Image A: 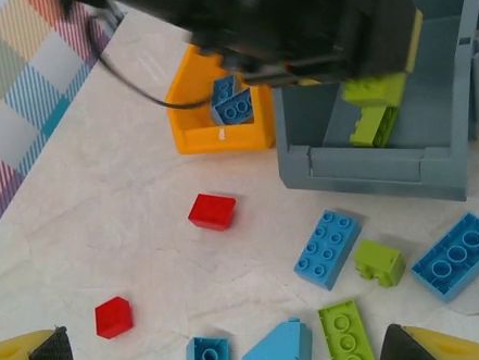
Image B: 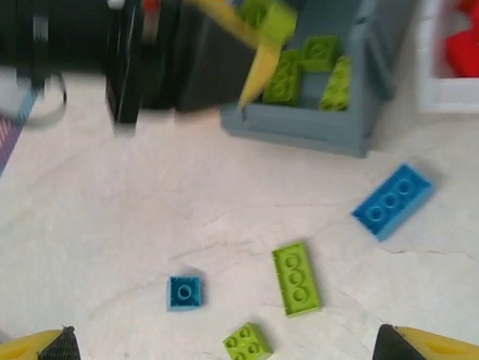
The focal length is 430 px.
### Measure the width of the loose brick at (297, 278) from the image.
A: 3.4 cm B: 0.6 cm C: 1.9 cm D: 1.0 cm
A

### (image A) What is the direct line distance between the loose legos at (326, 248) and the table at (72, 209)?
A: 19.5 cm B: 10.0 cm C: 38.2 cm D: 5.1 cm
C

